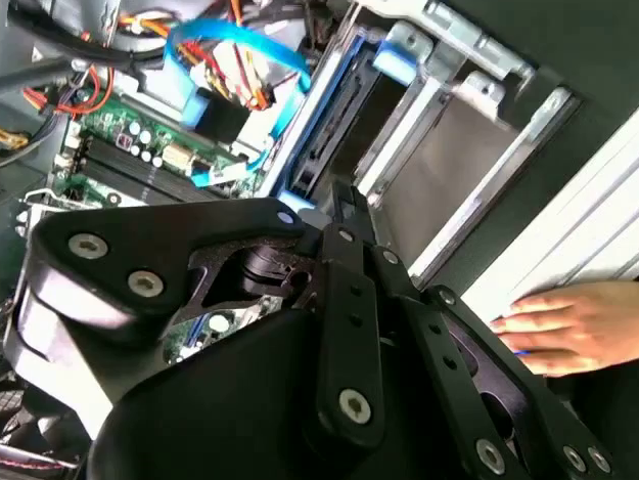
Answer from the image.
<question>How far is the spot at <295, 172> from the spot at <224, 318> (centimetres)? Leave out the unit.</question>
<answer>25.5</answer>
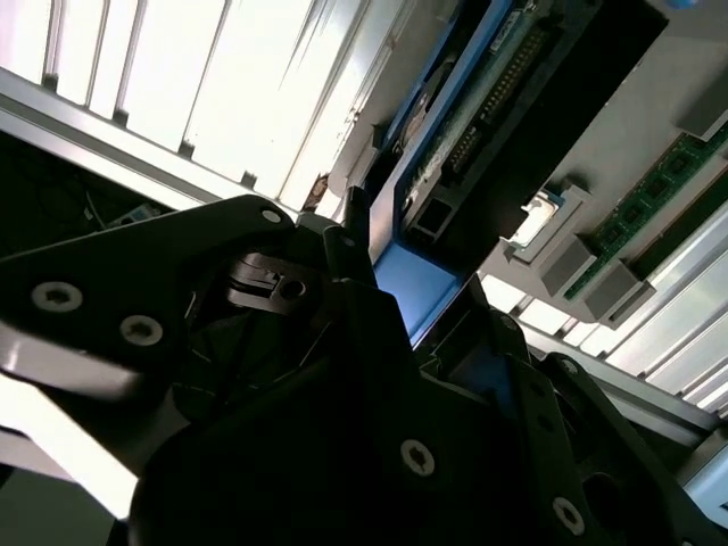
<question>How far is the spot at <61, 203> from the spot at <237, 282> (centimetres)? Leave out the unit.</question>
<answer>132.0</answer>
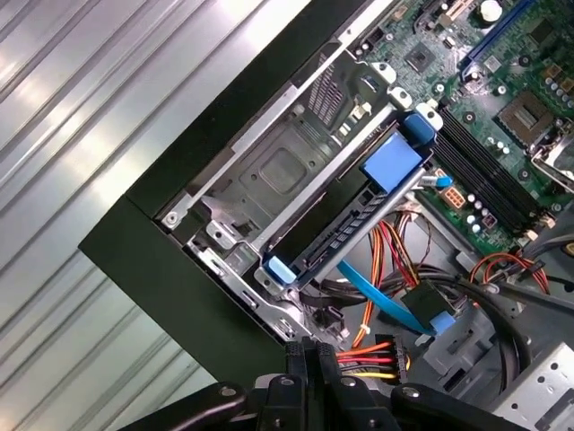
<question>How far is the spot at <310, 175> from the spot at <204, 120> (centimetres)? Leave out the unit.</question>
<answer>18.2</answer>
